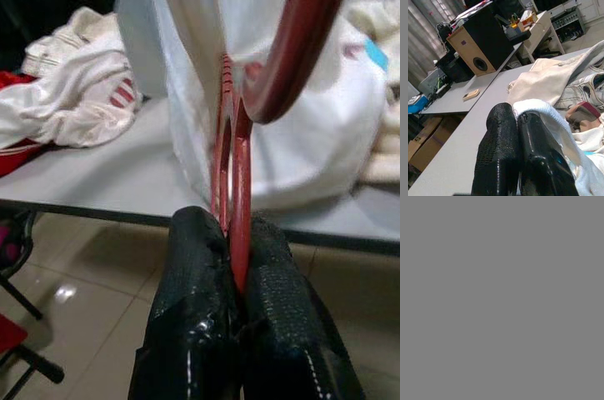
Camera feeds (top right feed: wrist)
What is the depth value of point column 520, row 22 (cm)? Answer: Maybe 123.6 centimeters.
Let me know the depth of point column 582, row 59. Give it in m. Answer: The depth is 0.429 meters.
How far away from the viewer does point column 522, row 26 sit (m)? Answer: It's roughly 1.252 meters from the lens.
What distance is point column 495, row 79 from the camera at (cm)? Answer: 90.7 centimeters, roughly.
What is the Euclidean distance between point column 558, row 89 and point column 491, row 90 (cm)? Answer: About 45.3 centimeters apart.
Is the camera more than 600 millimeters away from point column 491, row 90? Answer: yes
